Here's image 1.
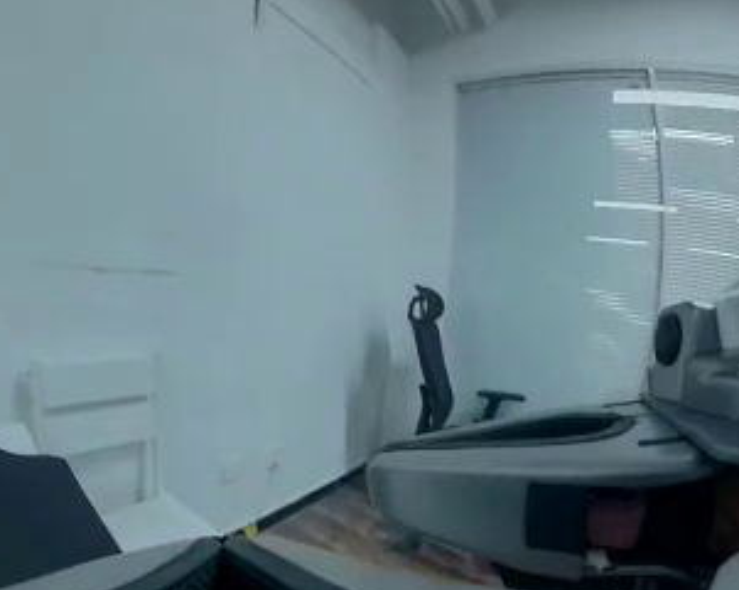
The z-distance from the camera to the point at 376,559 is 1.30 metres.
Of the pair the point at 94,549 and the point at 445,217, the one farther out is the point at 445,217.
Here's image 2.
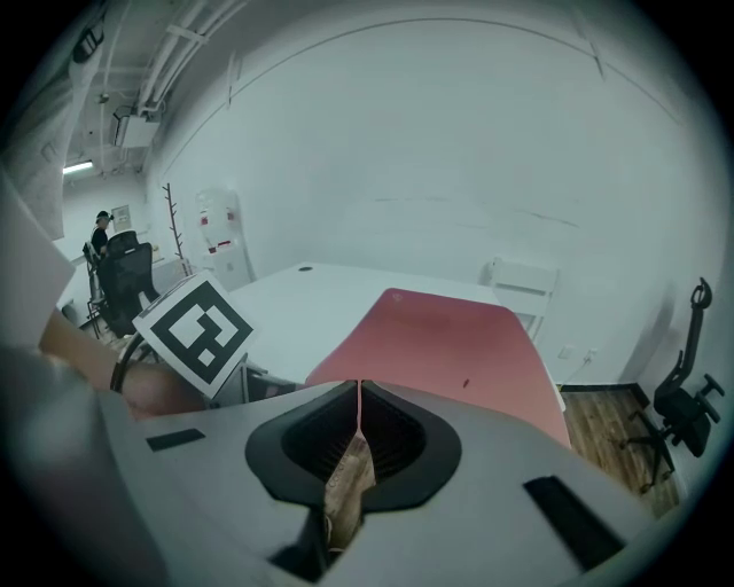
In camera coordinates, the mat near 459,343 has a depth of 0.31 metres.
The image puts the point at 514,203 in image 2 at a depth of 0.54 metres.
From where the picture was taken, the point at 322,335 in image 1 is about 1.55 metres away.
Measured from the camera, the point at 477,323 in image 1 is 2.10 metres away.
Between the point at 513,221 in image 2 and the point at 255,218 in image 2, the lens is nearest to the point at 513,221 in image 2.
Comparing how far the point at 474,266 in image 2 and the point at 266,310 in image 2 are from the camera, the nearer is the point at 266,310 in image 2.
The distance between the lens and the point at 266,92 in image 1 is 1.23 metres.
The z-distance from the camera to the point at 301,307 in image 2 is 0.45 metres.
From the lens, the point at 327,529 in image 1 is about 1.43 metres away.
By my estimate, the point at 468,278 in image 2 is 0.73 metres from the camera.
